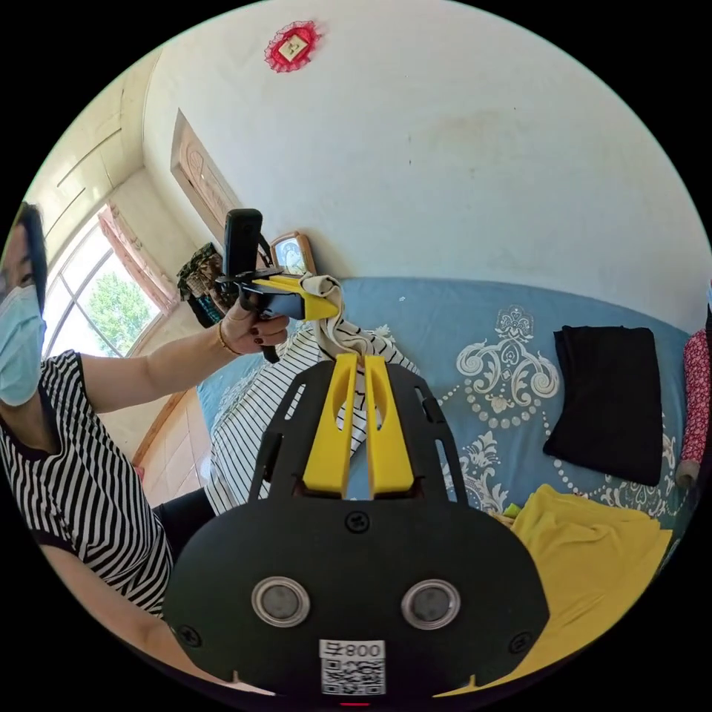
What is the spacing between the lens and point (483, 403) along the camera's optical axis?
0.420 m

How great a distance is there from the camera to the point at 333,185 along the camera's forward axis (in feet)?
2.347

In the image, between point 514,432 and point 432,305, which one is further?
point 432,305

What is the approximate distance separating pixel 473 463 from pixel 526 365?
11.06 inches

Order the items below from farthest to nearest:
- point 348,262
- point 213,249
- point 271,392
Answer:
point 213,249
point 348,262
point 271,392

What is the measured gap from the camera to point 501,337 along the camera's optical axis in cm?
49.6

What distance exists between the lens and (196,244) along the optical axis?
234.5 cm

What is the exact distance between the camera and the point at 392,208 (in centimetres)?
67.3

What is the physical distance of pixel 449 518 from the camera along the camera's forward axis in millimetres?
44

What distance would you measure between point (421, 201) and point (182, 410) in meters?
4.006

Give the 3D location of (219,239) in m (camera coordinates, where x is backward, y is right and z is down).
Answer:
(-1.871, -1.662, -1.463)

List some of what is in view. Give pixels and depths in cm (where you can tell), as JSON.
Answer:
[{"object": "striped shirt", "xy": [252, 415], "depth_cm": 73.3}, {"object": "bed", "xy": [445, 326], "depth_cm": 61.2}, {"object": "yellow garment", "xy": [593, 541]}, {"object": "window", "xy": [111, 304]}, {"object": "clock", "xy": [291, 254], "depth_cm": 118.9}]

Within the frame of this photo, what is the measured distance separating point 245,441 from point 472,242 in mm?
1078

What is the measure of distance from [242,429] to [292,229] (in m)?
1.148

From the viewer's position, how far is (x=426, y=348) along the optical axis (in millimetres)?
593

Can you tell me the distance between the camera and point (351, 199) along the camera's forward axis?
0.734 m

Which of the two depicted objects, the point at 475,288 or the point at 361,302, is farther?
the point at 361,302

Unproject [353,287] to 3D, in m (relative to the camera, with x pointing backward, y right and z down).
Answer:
(-1.038, -0.029, -0.392)
